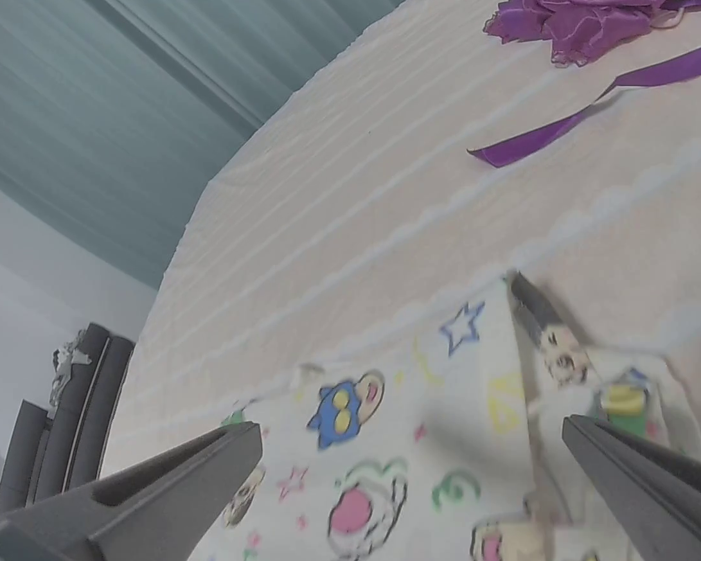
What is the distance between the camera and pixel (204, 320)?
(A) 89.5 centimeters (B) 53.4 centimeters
(B)
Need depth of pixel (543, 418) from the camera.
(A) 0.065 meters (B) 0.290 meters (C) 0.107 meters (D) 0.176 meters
(C)
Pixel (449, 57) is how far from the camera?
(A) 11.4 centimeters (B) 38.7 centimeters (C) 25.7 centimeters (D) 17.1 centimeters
(B)
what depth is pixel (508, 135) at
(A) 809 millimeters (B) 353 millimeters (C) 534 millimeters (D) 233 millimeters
(D)
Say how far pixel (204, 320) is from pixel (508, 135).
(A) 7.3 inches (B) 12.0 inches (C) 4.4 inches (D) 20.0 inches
(D)
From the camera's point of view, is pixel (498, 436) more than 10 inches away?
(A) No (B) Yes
(A)
